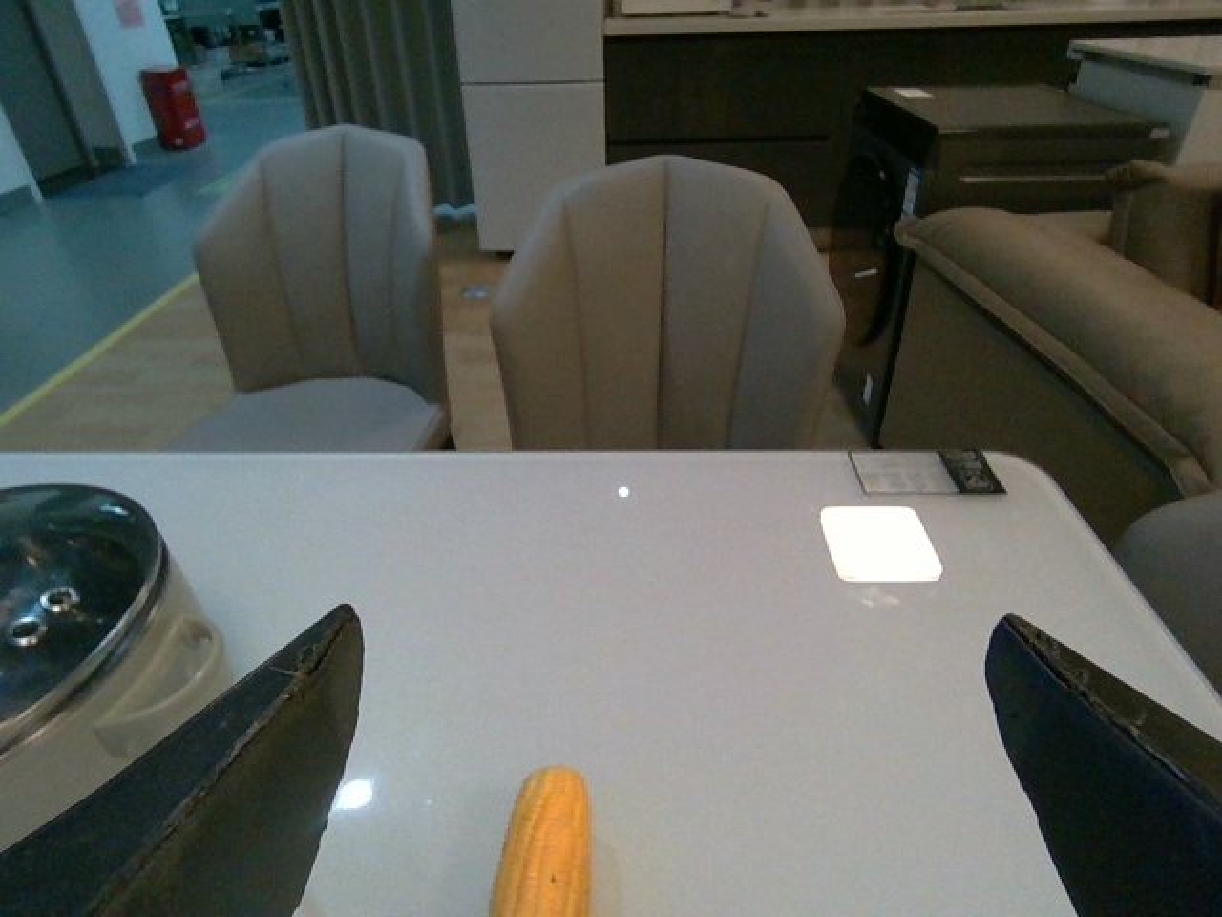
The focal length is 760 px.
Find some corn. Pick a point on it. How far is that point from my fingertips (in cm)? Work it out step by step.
Where the fingertips would meet: pixel (671, 638), depth ≈ 10.0 cm
Corn: pixel (545, 841), depth ≈ 37.4 cm
Forward = object depth − fingertip depth = 37.4 − 10.0 = 27.4 cm
Right of the fingertips ≈ -4.1 cm
Down from the fingertips ≈ 16.2 cm
Total distance = √(forward² + right² + down²) = √(27.4² + (-4.1)² + 16.2²) = 32.1 cm
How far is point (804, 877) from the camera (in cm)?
42.0
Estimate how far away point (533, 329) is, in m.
1.013
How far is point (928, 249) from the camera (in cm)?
166.7
